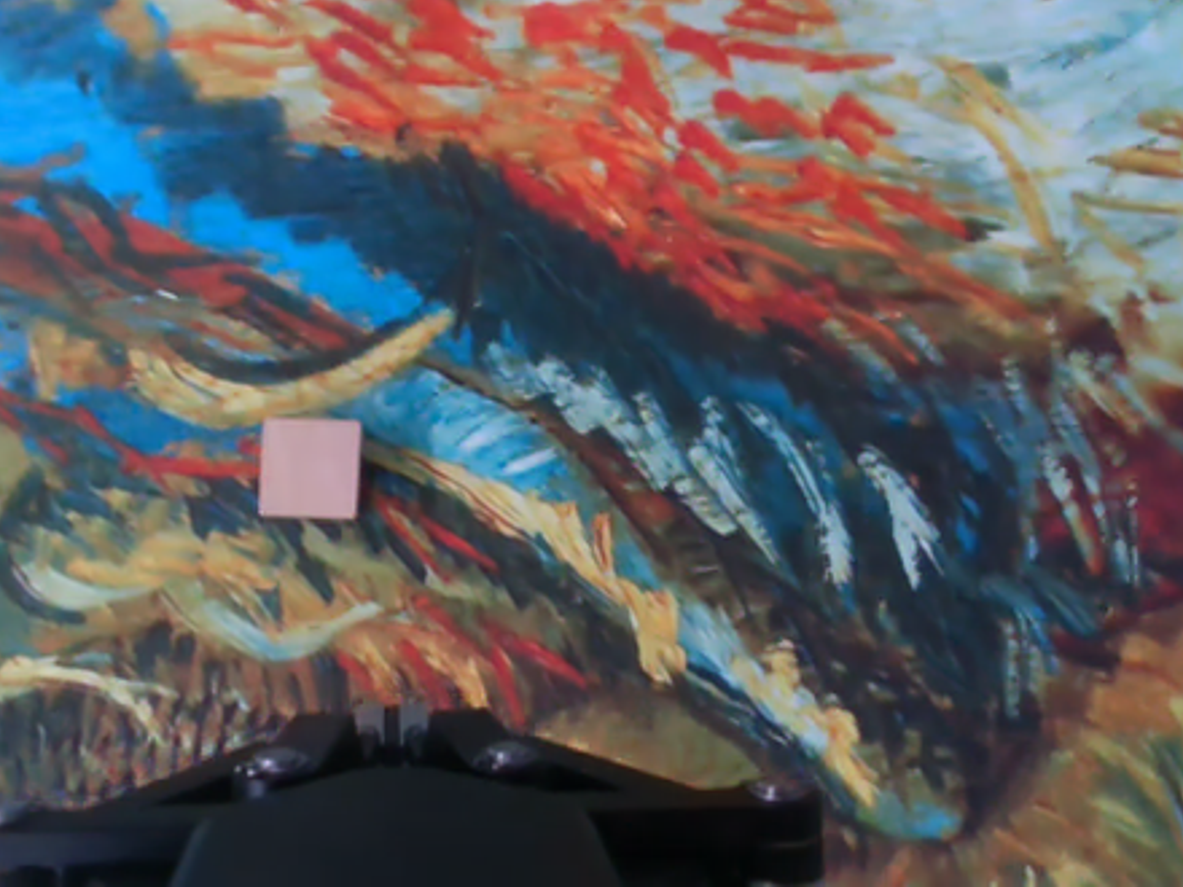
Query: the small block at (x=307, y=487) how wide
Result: 2.9 centimeters
